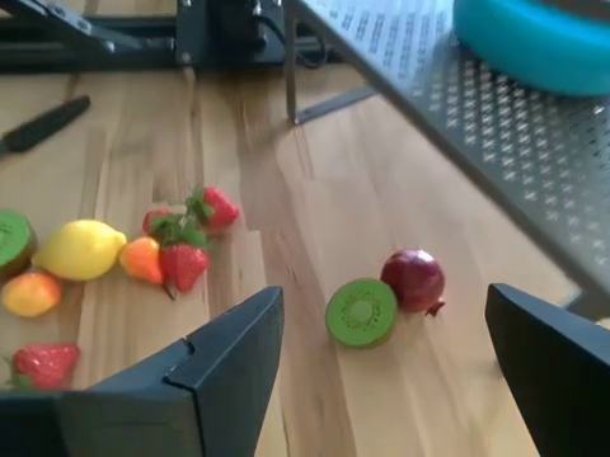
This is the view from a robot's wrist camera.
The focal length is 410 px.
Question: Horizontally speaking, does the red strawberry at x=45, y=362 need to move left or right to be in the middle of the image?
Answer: right

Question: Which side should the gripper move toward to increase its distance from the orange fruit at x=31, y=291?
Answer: right

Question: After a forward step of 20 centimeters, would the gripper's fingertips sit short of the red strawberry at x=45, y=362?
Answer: no

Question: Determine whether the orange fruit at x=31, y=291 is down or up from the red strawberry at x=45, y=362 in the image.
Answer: up

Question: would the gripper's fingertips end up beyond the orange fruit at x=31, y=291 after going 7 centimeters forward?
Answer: no

